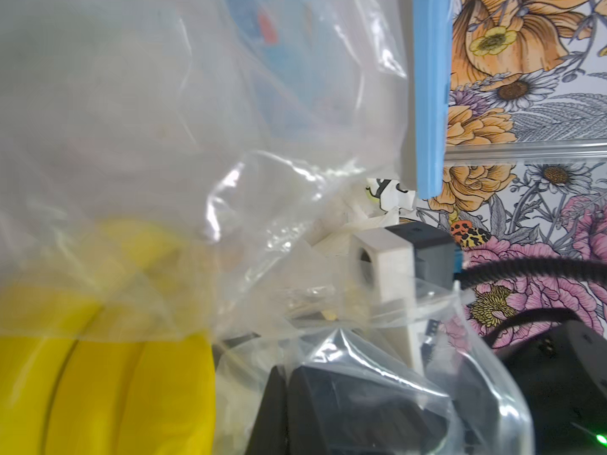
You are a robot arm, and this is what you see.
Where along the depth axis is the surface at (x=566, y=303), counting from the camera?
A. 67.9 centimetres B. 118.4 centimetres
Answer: A.
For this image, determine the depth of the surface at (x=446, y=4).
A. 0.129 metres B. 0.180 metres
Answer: B.
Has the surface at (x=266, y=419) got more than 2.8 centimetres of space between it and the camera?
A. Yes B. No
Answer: A.
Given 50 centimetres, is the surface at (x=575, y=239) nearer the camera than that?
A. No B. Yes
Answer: A.
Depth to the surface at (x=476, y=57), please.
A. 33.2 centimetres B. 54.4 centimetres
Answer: B.
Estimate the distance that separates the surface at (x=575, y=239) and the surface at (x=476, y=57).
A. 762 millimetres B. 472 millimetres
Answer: B.
